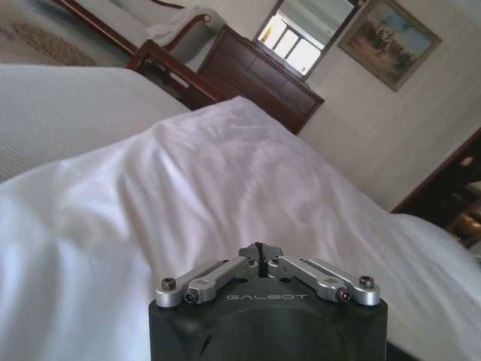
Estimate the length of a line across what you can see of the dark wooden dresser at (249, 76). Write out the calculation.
Physical size ≈ 112.6 cm
Opposite edges: (212, 48), (307, 120)
Apparent size = √((307 − 212)² + (120 − 48)²) = 119 px
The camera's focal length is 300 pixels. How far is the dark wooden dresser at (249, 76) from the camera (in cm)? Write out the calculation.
Depth = focal length × physical size ÷ apparent size = 300 × 112.6 ÷ 119 = 283.9 cm
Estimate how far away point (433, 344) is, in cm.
52.0
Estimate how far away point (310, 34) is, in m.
3.006
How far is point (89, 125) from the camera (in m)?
0.736
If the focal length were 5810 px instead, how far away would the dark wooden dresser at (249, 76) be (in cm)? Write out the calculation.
Depth = focal length × physical size ÷ apparent size = 5810 × 112.6 ÷ 119 = 5497.5 cm
